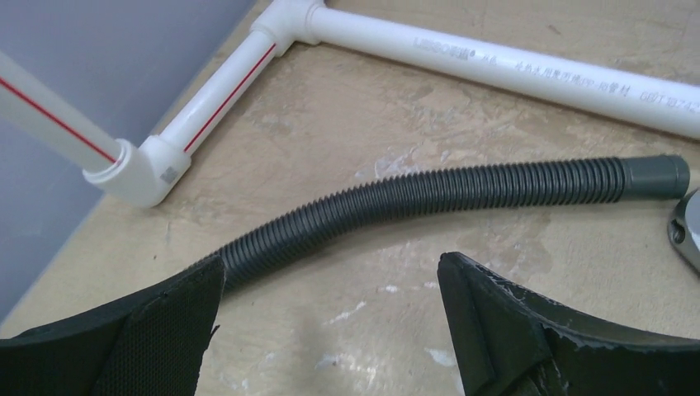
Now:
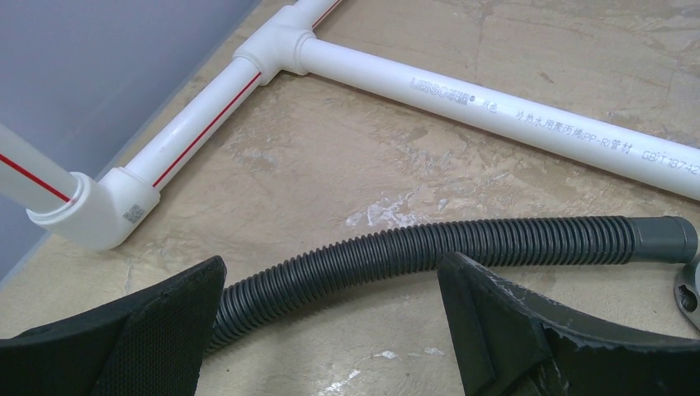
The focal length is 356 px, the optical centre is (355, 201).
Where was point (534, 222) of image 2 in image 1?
[529, 166]
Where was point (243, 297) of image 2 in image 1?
[262, 238]
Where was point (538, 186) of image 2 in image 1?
[538, 135]
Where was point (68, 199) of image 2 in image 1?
[114, 160]
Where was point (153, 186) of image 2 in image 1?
[184, 151]
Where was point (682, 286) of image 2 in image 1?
[673, 221]
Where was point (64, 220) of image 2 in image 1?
[112, 179]
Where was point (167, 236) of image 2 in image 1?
[198, 195]
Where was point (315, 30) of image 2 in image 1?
[326, 1]
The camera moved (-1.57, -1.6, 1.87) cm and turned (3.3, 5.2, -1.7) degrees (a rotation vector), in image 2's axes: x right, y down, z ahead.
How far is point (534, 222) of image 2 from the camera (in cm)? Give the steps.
Match in image 1: (529, 166)
Lens distortion: small
Corrected for the turn = (529, 166) rotated by (-3.3, -5.2, 1.7) degrees = (491, 192)
Shift in x = 491 − 534 = -43 px
Pixels from centre = 491 − 355 = 136 px
Depth = (focal length × move right − pixels from centre × move ahead) / shift = (356 × (-1.57) − 136 × 1.87) / (-43) = (-558.92 − 254.32) / (-43) = -813.24 / (-43) = 18.9 cm
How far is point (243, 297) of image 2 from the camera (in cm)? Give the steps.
Match in image 1: (262, 238)
Lens distortion: small
Corrected for the turn = (262, 238) rotated by (-3.3, -5.2, 1.7) degrees = (224, 257)
Shift in y = 257 − 297 = -40 px
Pixels from centre = 257 − 201 = 56 px
Depth = (focal length × move down − pixels from centre × move ahead) / shift = (356 × (-1.6) − 56 × 1.87) / (-40) = (-569.6 − 104.72) / (-40) = -674.32 / (-40) = 16.9 cm
